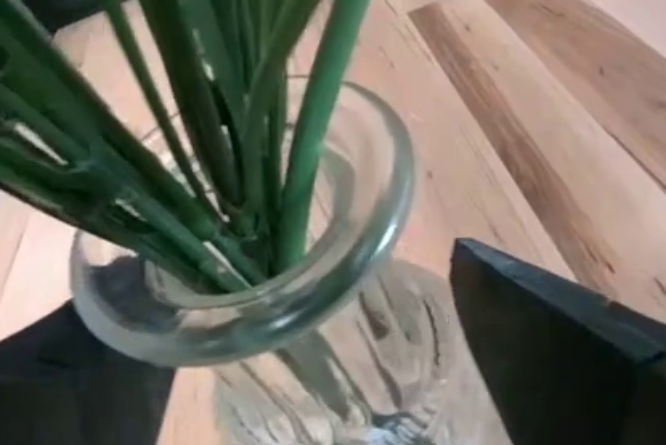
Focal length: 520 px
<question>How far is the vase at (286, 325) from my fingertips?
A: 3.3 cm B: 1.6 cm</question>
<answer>A</answer>
